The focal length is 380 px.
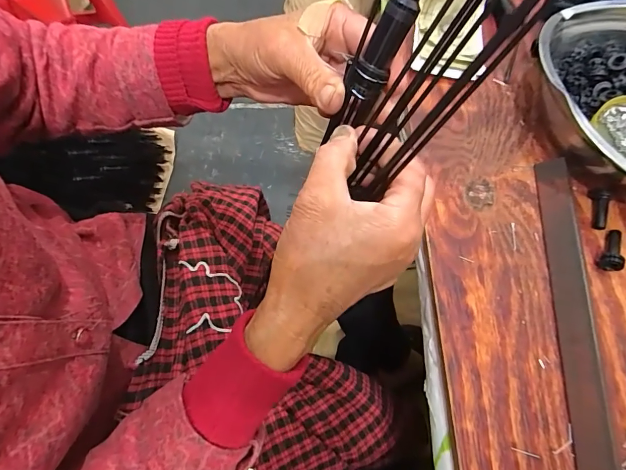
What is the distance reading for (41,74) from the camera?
306 millimetres

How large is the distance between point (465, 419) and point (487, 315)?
86mm

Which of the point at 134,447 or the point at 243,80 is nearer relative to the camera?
the point at 134,447

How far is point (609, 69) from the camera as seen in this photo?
388 mm

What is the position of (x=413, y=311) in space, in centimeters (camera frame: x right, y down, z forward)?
(27.7, 21.1, 106.0)

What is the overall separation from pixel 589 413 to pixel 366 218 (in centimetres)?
25.1

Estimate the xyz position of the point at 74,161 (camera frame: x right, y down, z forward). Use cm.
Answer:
(-63.6, -19.6, 102.0)

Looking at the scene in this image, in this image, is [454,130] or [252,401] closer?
[252,401]

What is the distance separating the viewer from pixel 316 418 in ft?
1.578

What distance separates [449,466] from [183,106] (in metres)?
0.371

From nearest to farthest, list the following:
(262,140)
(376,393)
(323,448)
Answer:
(323,448) < (376,393) < (262,140)

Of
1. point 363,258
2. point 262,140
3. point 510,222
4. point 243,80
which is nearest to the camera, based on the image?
point 363,258

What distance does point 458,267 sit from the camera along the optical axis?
0.342m

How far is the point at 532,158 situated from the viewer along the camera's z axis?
0.383m

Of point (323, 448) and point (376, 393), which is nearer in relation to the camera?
point (323, 448)

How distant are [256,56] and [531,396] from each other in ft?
1.087

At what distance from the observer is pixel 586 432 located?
0.295 meters

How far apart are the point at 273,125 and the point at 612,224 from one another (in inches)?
42.94

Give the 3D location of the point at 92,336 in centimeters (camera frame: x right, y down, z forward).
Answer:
(-16.0, 7.4, 27.8)

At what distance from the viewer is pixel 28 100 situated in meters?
0.307

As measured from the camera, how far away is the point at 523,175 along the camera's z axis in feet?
1.234

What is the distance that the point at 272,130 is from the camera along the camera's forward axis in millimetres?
1291

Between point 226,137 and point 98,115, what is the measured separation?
0.976m
